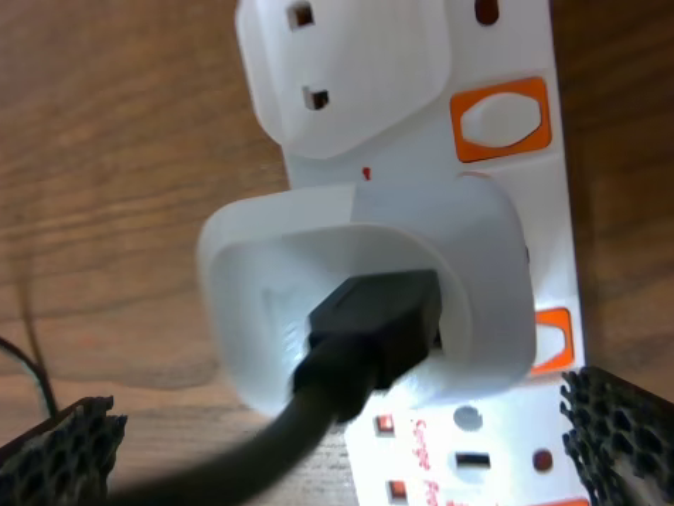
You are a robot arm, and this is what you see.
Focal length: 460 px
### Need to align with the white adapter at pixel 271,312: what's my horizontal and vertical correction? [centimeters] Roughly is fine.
Left: 1 cm, then up: 2 cm

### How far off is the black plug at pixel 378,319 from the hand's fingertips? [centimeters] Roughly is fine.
5 cm

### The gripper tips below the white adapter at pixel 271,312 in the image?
Yes

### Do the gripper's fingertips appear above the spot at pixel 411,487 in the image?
Yes

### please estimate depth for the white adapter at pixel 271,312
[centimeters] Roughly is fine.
9 cm

